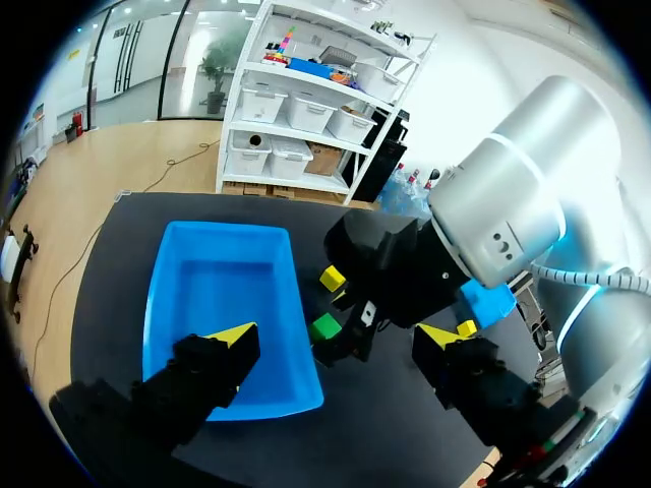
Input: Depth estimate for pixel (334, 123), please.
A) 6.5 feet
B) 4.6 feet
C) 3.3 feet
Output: B) 4.6 feet
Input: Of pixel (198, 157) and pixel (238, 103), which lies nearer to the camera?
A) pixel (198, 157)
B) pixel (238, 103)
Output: B) pixel (238, 103)
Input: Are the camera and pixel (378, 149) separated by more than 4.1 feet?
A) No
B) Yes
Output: B) Yes
